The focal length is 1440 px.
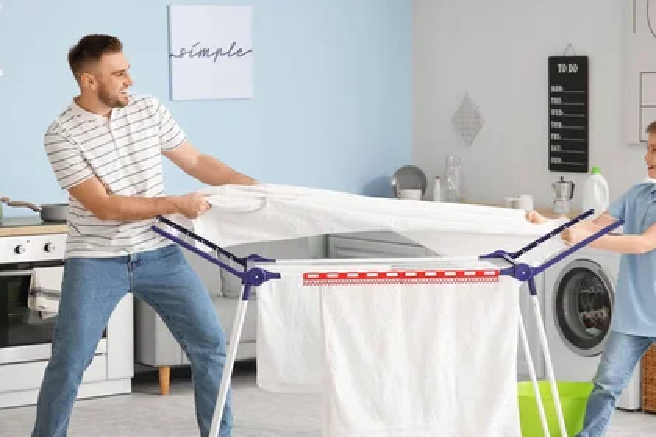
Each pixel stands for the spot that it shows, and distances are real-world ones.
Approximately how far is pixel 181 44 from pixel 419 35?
146 centimetres

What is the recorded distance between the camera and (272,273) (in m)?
4.07

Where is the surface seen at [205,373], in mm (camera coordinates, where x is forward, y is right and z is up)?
(4757, -404, -512)

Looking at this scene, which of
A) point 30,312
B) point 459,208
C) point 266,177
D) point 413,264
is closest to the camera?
point 459,208

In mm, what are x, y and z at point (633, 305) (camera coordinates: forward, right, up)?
(4822, 1029, -292)

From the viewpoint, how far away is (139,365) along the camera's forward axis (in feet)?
22.4

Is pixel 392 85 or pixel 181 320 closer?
pixel 181 320

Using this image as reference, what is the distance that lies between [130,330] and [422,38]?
2.52 metres

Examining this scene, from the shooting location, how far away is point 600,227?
15.3ft

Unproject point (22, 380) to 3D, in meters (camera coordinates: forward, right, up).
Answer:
(6.24, -1.31, -0.70)

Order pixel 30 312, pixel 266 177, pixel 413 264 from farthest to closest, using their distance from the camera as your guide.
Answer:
pixel 266 177, pixel 30 312, pixel 413 264

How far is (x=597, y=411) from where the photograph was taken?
16.0 feet

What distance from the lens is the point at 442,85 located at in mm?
7830

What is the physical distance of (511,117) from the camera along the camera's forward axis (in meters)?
7.39

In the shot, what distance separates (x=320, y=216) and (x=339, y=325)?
1.25 ft

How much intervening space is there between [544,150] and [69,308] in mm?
3264

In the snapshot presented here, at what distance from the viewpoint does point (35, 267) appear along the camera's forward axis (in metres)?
6.23

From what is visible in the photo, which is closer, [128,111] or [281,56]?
[128,111]

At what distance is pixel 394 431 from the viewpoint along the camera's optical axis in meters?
4.03

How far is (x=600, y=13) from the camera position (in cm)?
680

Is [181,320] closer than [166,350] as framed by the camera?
Yes

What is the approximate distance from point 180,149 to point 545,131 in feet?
9.33

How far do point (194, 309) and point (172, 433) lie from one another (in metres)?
1.09
